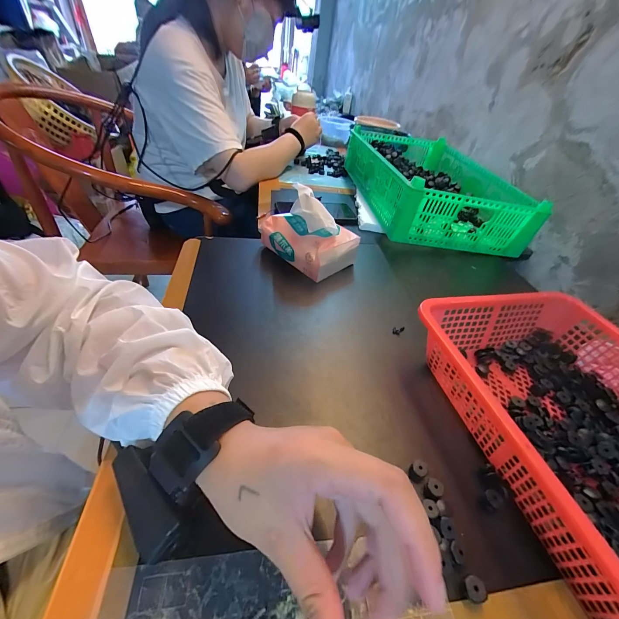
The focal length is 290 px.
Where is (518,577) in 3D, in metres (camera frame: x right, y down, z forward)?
(0.149, 0.191, 0.205)

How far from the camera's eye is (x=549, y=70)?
60.5 cm

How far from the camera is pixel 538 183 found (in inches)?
24.73

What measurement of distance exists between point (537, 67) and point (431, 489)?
87.9 centimetres

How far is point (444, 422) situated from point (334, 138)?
1.092 m

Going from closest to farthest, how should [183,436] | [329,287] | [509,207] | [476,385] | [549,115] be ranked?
[183,436], [476,385], [329,287], [509,207], [549,115]

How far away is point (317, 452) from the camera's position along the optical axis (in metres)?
0.144

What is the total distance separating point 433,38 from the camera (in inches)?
40.15

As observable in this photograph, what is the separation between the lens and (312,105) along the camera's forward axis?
103.4cm

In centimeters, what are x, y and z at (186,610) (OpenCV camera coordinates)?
(-7.4, 18.2, 17.3)

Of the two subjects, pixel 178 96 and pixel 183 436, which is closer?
pixel 183 436

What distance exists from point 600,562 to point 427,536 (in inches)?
5.74

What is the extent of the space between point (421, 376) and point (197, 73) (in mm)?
740

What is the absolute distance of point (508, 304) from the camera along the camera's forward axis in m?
0.341

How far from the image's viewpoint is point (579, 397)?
315 mm

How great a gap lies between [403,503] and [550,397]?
0.986ft

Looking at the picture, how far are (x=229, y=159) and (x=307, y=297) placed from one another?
459 millimetres

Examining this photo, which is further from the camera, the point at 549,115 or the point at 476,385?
the point at 549,115

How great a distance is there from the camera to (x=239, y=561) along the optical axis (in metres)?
0.193

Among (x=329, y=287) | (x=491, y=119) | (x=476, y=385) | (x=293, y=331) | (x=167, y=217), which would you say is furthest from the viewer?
(x=167, y=217)

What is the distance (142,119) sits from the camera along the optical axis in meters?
0.733

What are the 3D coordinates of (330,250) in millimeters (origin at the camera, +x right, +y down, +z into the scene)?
(31, -88, 427)

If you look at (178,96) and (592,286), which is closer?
(592,286)
